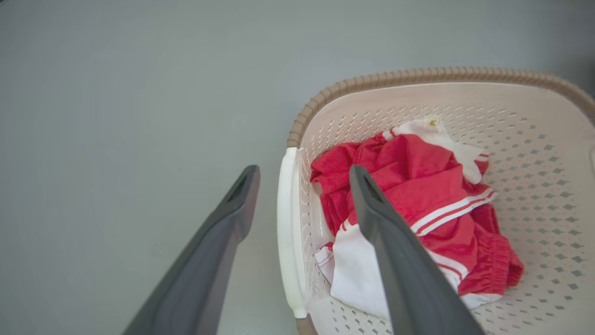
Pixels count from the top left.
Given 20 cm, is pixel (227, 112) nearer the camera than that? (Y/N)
N
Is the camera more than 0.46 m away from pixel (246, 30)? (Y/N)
N
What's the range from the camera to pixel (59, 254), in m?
0.270 m
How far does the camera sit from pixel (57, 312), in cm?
25.5 cm
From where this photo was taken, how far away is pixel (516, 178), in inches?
8.7 in
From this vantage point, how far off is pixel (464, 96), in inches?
8.6 in
